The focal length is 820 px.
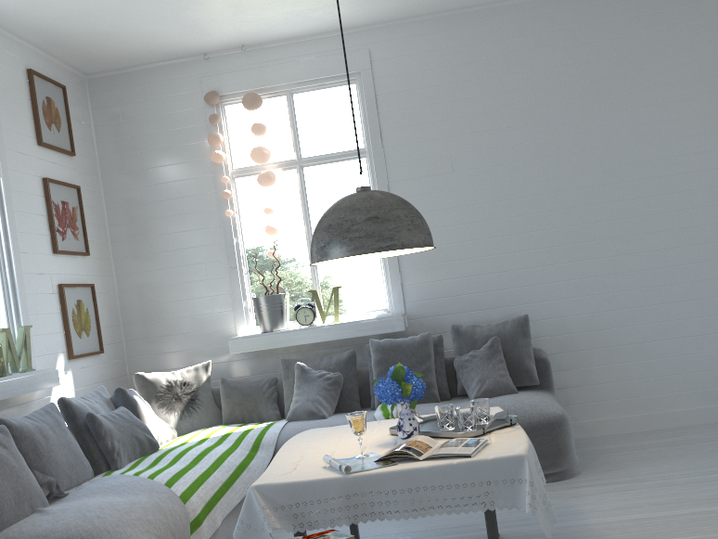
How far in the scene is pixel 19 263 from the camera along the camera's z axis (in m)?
5.77

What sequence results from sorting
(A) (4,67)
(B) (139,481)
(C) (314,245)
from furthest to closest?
(A) (4,67)
(B) (139,481)
(C) (314,245)

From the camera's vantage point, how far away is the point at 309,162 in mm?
7171

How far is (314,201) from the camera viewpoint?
7181mm

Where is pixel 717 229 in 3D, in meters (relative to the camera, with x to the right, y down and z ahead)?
(2.93, -0.32, 6.70)

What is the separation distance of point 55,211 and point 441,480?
436 cm

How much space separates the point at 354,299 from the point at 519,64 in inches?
94.5

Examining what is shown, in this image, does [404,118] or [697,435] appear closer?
[697,435]

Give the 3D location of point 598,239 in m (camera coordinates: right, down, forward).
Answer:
(1.99, -0.24, 6.81)

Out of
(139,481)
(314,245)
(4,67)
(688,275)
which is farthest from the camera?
(688,275)

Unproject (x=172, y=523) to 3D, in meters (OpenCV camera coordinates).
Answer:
(-0.94, 1.27, 4.07)

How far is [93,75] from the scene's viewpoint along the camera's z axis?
7.35 metres

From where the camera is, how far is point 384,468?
326cm

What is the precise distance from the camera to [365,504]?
319 centimetres

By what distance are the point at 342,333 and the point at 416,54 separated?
7.99 feet

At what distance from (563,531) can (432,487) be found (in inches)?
62.0

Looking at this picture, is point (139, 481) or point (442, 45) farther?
point (442, 45)

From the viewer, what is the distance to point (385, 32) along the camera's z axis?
7.06 m

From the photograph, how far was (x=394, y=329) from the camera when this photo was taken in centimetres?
671

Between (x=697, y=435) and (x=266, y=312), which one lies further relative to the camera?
(x=266, y=312)

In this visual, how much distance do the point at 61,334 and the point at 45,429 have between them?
1.54 m

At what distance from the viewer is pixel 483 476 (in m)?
3.15

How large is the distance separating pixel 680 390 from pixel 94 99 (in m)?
5.61
